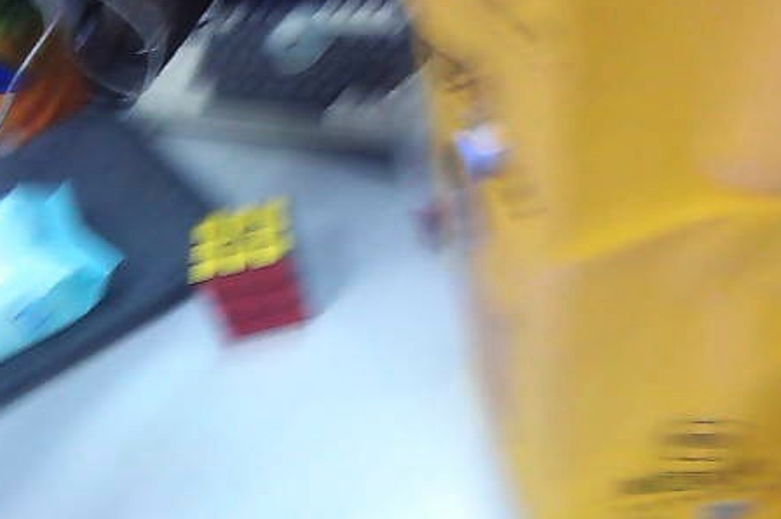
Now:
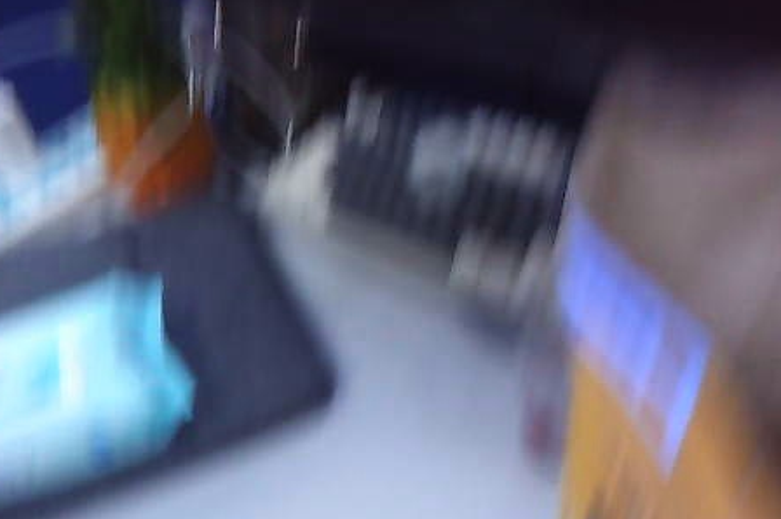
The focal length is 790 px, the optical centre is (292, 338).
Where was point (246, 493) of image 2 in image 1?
[181, 341]
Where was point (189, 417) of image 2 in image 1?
[113, 287]
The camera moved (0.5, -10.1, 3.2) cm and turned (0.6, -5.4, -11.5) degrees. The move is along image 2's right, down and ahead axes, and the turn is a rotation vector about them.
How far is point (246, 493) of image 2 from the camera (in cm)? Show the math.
In image 1: (181, 341)
Lens distortion: small
Without the rotation = (181, 341) rotated by (-0.6, 5.4, 11.5) degrees = (256, 335)
Shift in y = 335 − 493 = -158 px
Pixels from centre = 335 − 338 = -3 px
Depth = (focal length × move down − pixels from centre × move ahead) / shift = (790 × (-10.1) − (-3) × 3.2) / (-158) = (-7979 − (-9.6)) / (-158) = -7969.4 / (-158) = 50.4 cm
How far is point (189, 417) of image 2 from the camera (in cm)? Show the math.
In image 1: (113, 287)
Lens distortion: small
Without the rotation = (113, 287) rotated by (-0.6, 5.4, 11.5) degrees = (202, 269)
Shift in y = 269 − 417 = -148 px
Pixels from centre = 269 − 338 = -69 px
Depth = (focal length × move down − pixels from centre × move ahead) / shift = (790 × (-10.1) − (-69) × 3.2) / (-148) = (-7979 − (-220.8)) / (-148) = -7758.2 / (-148) = 52.4 cm
